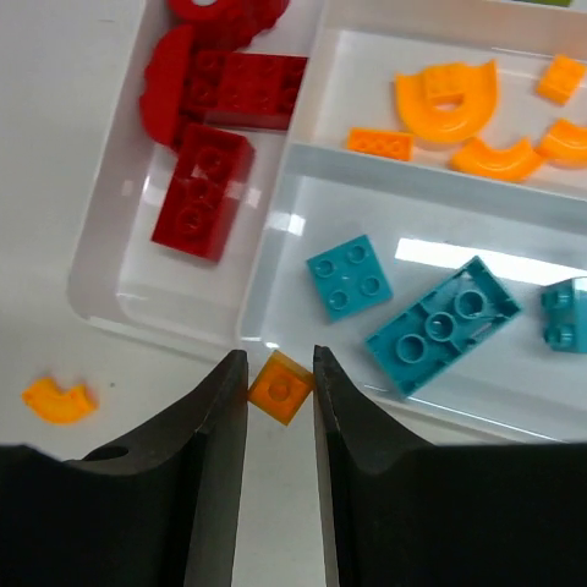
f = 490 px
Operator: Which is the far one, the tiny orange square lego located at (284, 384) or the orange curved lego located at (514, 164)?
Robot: the orange curved lego
